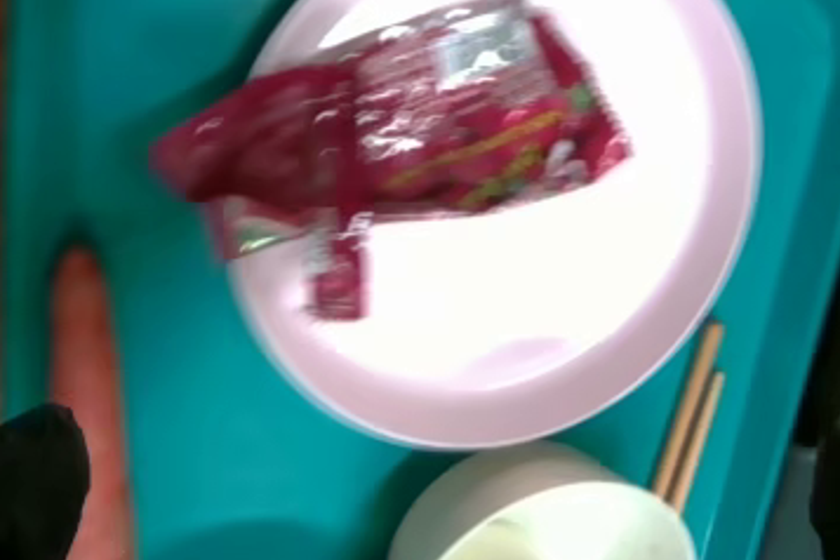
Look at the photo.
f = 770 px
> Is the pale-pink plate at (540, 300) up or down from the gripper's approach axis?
The gripper should go down.
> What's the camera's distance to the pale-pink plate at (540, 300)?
It's 28.2 cm away.
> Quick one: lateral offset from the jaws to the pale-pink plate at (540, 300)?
3.3 cm right, approximately.
